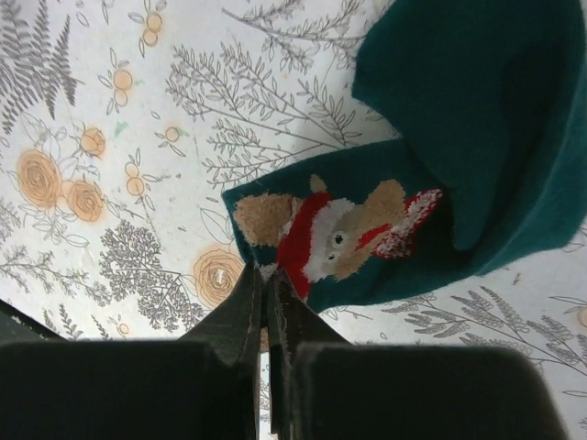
farther target (the surface at column 69, row 59, the surface at column 415, row 295): The surface at column 69, row 59
distance camera to the surface at column 452, row 142: 173mm
camera proximity the surface at column 231, row 123 vs the surface at column 396, row 65: The surface at column 396, row 65
the surface at column 559, row 402 camera distance: 191mm
